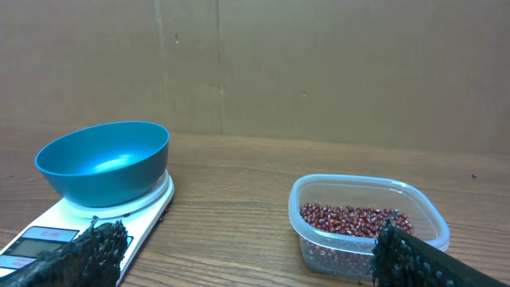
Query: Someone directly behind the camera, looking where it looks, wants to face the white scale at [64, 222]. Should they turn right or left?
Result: Left
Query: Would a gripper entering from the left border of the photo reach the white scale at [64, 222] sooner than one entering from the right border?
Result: Yes
